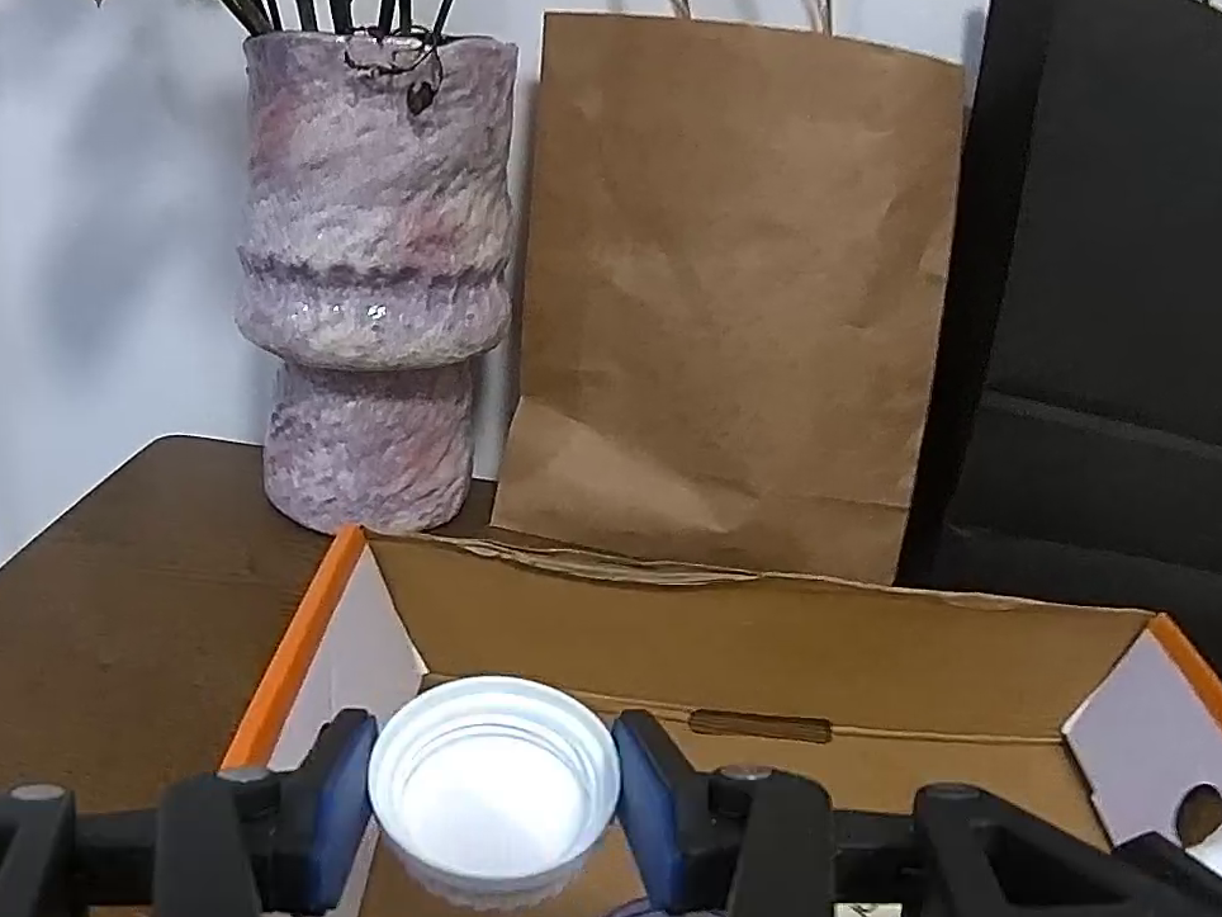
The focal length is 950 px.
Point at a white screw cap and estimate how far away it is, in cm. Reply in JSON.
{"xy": [495, 784], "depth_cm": 13.6}
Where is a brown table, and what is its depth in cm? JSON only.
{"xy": [99, 644], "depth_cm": 36.4}
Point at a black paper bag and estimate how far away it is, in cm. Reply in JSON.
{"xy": [1189, 327], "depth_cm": 33.0}
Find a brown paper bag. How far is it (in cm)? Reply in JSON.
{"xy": [733, 315], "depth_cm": 41.5}
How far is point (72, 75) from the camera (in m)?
0.495
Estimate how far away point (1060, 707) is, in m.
0.336
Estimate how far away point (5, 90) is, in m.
0.506
